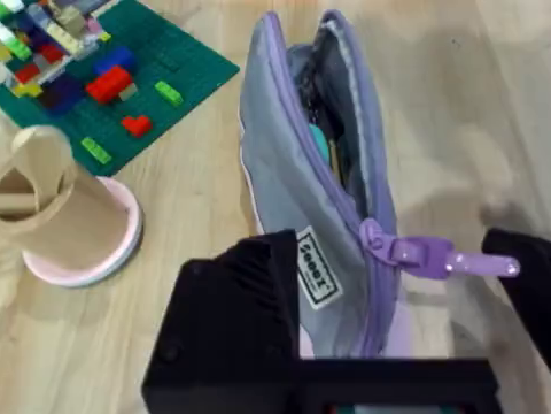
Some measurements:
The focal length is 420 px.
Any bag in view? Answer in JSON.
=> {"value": true}
